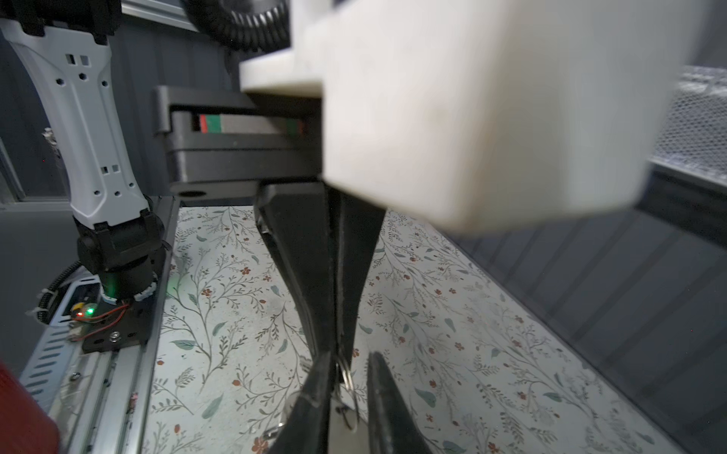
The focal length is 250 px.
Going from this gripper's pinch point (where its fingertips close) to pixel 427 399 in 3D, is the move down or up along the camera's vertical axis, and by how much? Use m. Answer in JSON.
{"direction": "down", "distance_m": 0.198}

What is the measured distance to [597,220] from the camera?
19.78 inches

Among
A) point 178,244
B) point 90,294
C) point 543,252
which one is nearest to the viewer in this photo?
point 90,294

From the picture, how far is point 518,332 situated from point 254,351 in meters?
0.514

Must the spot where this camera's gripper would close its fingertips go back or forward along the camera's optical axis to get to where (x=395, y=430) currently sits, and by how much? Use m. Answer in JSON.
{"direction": "back", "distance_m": 0.039}

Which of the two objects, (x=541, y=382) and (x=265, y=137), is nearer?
(x=265, y=137)

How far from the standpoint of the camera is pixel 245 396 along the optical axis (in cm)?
33.2

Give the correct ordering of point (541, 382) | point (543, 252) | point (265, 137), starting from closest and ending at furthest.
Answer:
1. point (265, 137)
2. point (541, 382)
3. point (543, 252)

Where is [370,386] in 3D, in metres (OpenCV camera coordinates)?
(0.006, 0.045, 0.073)

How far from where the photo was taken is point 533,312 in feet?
1.993

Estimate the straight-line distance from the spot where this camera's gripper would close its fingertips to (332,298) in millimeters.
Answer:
24

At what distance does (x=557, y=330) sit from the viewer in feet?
1.856

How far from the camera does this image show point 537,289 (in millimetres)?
606

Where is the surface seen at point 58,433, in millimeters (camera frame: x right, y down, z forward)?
(-304, 209, 266)

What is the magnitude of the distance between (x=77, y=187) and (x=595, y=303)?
86.1 cm

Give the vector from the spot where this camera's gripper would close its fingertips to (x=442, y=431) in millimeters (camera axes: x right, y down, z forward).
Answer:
(127, 219, 254)

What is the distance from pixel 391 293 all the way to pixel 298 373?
0.246m

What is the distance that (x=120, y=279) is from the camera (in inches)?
14.56

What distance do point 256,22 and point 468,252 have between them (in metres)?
0.804

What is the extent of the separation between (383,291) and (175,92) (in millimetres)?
516

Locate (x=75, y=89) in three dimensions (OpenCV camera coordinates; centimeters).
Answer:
(-27.9, -12.5, 25.8)

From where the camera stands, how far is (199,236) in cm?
56.2

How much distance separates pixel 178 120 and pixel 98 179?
33.5 cm

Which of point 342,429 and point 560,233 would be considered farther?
point 560,233

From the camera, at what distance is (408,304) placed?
1.724ft

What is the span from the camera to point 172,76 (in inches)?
21.81

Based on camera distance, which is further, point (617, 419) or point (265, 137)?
point (617, 419)
